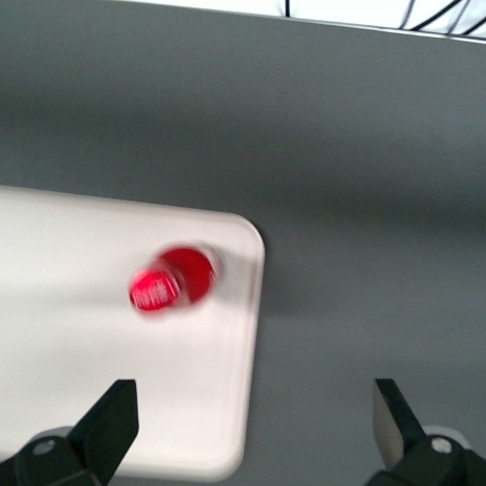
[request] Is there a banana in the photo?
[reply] No, there is no banana in view.
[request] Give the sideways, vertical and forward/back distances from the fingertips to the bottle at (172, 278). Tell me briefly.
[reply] The bottle at (172, 278) is 6.9 centimeters left, 1.2 centimeters up and 15.0 centimeters forward.
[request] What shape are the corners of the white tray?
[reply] Rounded
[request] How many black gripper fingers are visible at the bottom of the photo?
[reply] Two
